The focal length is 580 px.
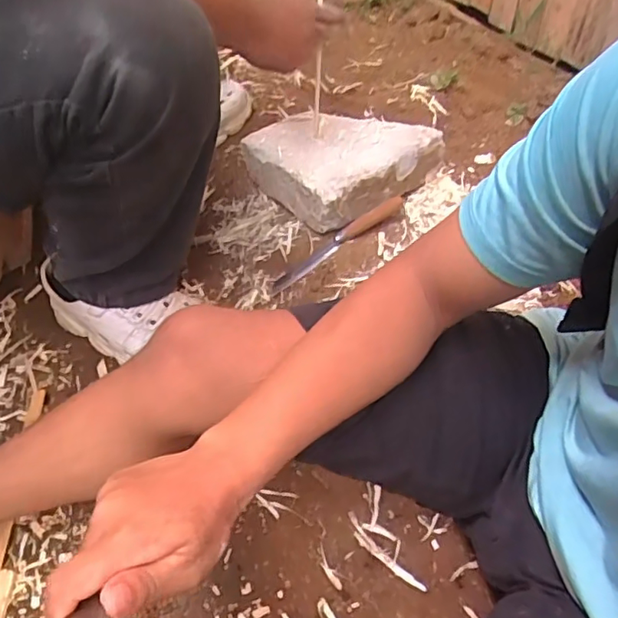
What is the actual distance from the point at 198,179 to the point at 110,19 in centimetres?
18.0

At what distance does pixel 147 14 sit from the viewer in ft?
1.466

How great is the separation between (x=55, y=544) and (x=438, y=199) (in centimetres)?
64.9

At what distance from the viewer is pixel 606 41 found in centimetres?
128.5

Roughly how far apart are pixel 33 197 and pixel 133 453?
277 mm

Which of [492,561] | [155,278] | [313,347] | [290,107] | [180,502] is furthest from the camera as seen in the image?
[290,107]

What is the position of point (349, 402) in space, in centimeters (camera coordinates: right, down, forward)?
(3.0, 6.9, 42.4)

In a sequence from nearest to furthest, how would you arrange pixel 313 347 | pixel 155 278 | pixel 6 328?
pixel 313 347 → pixel 155 278 → pixel 6 328

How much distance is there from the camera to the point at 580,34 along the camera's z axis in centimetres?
134.9

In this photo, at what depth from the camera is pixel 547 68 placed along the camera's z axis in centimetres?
146.3

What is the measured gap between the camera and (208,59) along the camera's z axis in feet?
1.607

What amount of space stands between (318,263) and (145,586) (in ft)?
1.688

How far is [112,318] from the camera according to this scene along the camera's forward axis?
73.7 centimetres

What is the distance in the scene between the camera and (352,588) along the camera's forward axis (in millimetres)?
592

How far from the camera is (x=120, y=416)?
0.496m

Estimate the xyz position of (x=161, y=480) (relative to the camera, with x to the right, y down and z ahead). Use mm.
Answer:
(-94, 109, 366)

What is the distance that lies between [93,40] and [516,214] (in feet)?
1.079

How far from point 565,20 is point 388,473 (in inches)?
53.23

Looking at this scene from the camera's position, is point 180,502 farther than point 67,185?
No

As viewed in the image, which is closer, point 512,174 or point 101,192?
point 512,174

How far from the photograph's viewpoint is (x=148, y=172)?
20.05 inches

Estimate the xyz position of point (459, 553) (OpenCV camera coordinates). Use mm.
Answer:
(154, 251, 590)

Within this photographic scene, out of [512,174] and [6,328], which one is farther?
[6,328]
